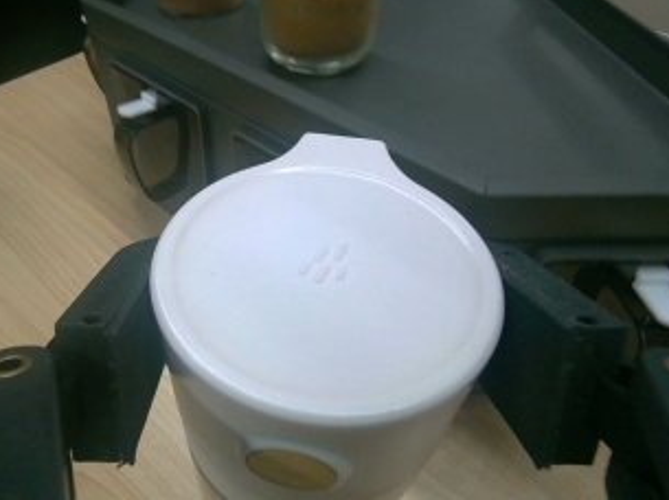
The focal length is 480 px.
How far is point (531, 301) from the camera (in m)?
0.08
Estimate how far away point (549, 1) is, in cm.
34.8
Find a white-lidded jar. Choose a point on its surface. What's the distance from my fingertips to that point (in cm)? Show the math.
Where the fingertips would meet: at (309, 264), depth ~ 11.2 cm
White-lidded jar: at (327, 299), depth ~ 7.4 cm
Ahead = object depth - fingertip depth = 7.4 - 11.2 = -3.8 cm
Right of the fingertips ~ 0.0 cm
Down from the fingertips ~ 0.3 cm
Total distance = sqrt(ahead**2 + right**2 + down**2) = sqrt((-3.8)**2 + 0.0**2 + 0.3**2) = 3.8 cm
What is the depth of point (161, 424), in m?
0.27
